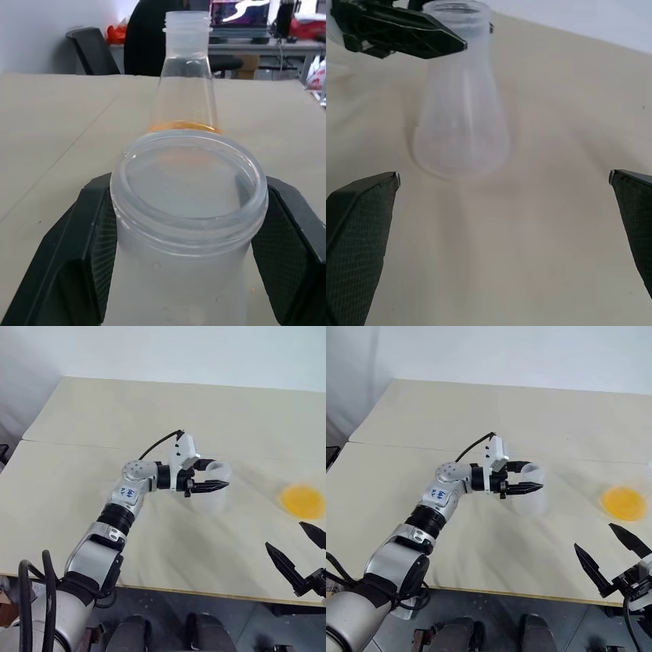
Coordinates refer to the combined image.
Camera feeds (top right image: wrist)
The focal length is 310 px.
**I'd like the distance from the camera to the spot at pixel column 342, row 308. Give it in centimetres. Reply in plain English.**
The range from the camera to the spot at pixel column 342, row 308 is 6.3 cm.

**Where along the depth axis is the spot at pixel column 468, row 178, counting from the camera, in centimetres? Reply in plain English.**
The spot at pixel column 468, row 178 is at a depth of 27.9 cm.

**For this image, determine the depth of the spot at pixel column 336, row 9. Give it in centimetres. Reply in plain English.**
The camera is separated from the spot at pixel column 336, row 9 by 19.6 cm.

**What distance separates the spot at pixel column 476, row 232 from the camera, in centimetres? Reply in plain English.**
Measured from the camera, the spot at pixel column 476, row 232 is 23.4 cm away.

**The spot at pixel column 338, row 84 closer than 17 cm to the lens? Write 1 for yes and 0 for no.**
0

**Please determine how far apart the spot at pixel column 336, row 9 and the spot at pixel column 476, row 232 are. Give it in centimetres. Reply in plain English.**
The estimated distance from the spot at pixel column 476, row 232 to the spot at pixel column 336, row 9 is 17.9 cm.

